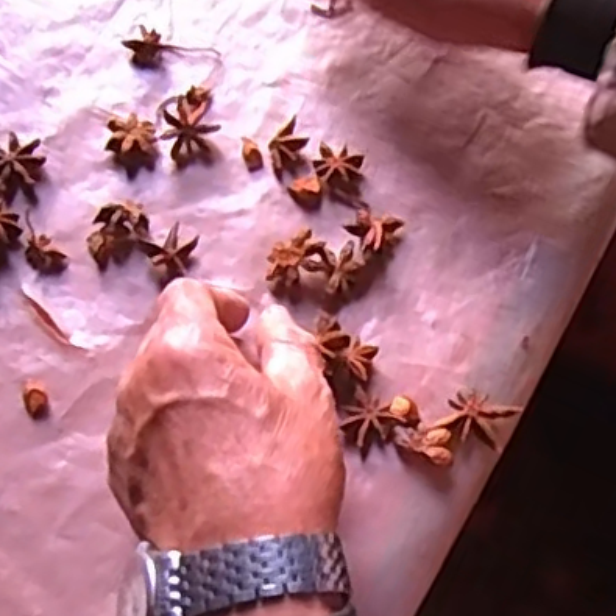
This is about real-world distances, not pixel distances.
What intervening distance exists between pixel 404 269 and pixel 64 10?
0.229 metres

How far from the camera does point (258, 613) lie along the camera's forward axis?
0.879 feet

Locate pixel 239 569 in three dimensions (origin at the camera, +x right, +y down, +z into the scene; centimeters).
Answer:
(-2.1, 8.1, 27.3)

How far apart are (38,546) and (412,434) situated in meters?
0.160

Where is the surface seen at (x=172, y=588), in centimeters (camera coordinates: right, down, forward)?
(-4.3, 8.9, 28.0)

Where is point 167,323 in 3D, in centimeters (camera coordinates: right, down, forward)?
(-5.1, 0.6, 32.2)

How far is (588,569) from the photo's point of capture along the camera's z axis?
566 mm

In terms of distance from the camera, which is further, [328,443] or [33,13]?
[33,13]

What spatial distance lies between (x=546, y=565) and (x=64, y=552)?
333mm

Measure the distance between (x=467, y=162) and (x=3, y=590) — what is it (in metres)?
0.284

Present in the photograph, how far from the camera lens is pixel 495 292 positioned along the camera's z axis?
41.1 centimetres

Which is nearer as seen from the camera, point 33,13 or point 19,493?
point 19,493

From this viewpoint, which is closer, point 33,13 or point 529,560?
point 33,13

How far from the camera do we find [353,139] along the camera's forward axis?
44.1cm

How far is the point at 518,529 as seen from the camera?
0.567 meters

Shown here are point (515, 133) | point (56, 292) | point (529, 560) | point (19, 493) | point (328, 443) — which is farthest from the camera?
point (529, 560)

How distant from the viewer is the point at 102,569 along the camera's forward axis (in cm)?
35.1

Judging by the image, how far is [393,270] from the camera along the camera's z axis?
0.415 meters

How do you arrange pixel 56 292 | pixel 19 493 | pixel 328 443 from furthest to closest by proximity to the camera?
pixel 56 292, pixel 19 493, pixel 328 443

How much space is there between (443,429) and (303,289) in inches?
3.51

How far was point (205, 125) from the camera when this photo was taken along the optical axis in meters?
0.434

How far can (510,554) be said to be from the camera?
56.5 centimetres

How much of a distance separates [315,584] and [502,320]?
17.7 centimetres
